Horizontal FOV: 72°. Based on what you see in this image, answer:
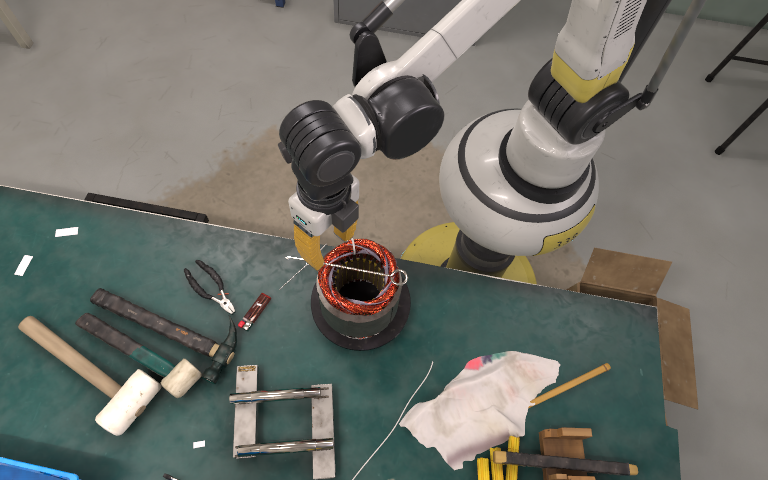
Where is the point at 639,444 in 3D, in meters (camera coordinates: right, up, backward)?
(0.477, -0.382, -0.989)

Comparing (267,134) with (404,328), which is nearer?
(404,328)

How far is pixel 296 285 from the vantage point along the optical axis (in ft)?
3.613

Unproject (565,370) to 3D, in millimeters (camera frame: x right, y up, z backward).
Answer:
(359, -258, -1047)

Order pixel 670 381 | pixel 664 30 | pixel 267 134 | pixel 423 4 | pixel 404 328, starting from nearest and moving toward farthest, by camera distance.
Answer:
pixel 404 328
pixel 670 381
pixel 267 134
pixel 423 4
pixel 664 30

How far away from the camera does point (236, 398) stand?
951 mm

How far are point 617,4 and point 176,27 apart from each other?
233.0 centimetres

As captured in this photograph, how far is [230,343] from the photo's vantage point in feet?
3.331

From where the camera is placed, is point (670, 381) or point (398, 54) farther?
point (398, 54)

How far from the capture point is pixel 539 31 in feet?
8.459

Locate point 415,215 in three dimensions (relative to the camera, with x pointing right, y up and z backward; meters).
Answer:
(0.123, 0.096, -2.071)

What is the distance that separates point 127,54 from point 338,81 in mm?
958

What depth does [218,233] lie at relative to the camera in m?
1.147

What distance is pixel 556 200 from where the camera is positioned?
1012mm

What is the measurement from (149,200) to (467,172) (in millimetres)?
1456

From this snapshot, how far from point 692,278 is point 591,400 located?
125.6cm

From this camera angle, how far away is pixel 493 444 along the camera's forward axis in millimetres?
975

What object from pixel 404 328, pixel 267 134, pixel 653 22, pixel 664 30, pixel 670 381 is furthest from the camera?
pixel 664 30

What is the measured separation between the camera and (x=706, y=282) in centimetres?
199.9

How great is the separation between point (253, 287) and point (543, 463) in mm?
644

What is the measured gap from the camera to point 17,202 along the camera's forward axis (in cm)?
115.8

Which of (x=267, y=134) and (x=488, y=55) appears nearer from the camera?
(x=267, y=134)

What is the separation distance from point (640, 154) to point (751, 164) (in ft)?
1.572
